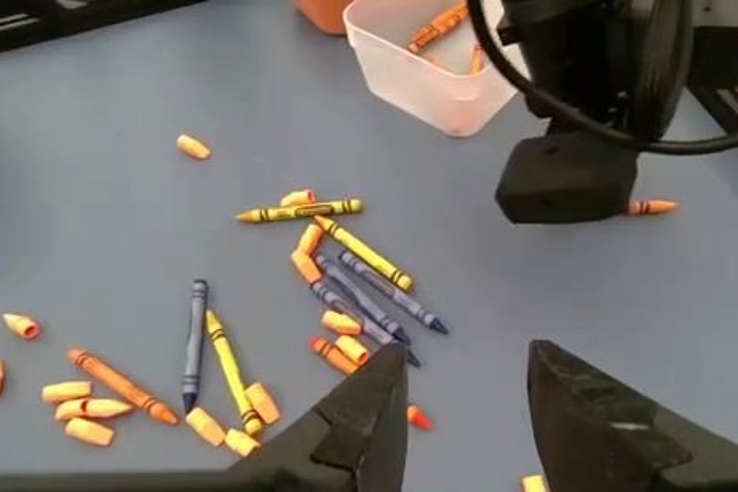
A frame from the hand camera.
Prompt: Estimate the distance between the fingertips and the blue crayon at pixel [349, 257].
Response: Approx. 256 mm.

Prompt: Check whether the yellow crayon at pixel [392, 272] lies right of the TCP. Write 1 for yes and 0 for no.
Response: 0

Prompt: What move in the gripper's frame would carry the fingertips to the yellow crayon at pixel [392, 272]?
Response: 28 mm left; 57 mm down; 232 mm forward.

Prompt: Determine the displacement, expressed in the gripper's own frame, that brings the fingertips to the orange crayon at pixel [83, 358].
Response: 226 mm left; 105 mm down; 198 mm forward.

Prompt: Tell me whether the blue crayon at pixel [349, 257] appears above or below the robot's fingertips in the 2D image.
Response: Above.

